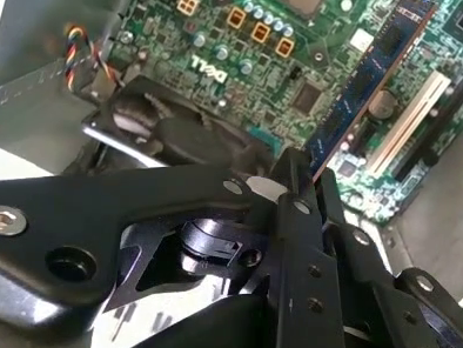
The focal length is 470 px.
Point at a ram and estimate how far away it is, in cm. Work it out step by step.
Location: (373, 78)
Edge pixels: (310, 169), (420, 0)
Apparent size = √((420 − 310)² + (169 − 0)²) = 202 px
Actual size ≈ 6.1 cm
Depth = focal length × actual size / apparent size = 470 × 6.1 / 202 = 14.2 cm
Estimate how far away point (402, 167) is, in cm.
35.2
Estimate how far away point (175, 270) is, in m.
0.104
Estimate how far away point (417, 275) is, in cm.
11.9
